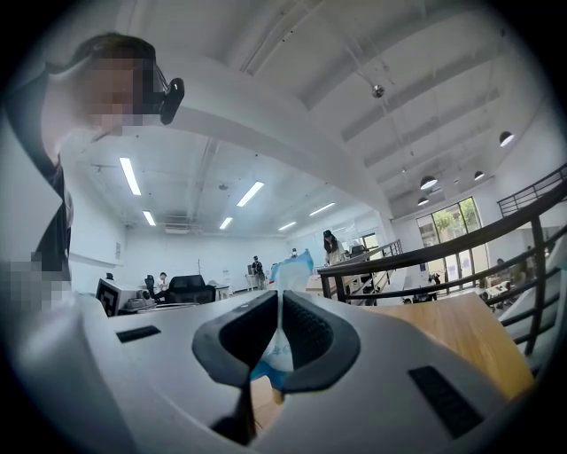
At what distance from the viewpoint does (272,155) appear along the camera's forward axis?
129.5cm

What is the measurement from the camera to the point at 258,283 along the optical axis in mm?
5645

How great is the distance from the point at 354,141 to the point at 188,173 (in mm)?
4422

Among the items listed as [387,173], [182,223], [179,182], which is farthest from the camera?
[182,223]

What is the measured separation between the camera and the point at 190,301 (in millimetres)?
1072

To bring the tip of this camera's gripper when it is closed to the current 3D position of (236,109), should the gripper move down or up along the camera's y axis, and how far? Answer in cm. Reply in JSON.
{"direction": "up", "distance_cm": 107.5}

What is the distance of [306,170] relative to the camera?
1.633 meters

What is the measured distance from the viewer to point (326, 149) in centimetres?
193.2

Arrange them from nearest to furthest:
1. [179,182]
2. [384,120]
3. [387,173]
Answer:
[384,120] < [179,182] < [387,173]

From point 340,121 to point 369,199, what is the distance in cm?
208.6

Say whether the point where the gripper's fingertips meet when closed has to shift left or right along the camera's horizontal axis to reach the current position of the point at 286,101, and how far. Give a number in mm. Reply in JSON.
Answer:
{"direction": "right", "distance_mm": 80}

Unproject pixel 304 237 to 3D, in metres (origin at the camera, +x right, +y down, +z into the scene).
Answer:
(1.111, 0.556, 6.627)

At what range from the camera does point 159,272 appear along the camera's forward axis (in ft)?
13.503

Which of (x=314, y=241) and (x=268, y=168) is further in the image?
(x=314, y=241)

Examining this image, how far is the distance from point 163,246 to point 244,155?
499.1 cm

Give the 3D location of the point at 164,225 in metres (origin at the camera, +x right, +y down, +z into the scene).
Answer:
(-4.870, -0.018, 4.505)

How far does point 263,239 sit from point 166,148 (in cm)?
582.7

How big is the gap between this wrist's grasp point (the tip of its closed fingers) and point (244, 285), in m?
6.921

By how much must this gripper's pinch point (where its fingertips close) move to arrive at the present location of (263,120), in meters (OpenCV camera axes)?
(-0.173, -1.087, 0.997)

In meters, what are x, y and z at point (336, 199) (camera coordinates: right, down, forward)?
(2.432, -1.175, 5.727)

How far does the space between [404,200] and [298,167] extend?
6.792m

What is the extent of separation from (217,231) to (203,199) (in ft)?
7.474

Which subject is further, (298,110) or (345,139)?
(345,139)

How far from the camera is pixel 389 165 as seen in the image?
3.806 m

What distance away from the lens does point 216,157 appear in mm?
2811

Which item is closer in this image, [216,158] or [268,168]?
[216,158]

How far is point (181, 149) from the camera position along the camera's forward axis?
2148 millimetres
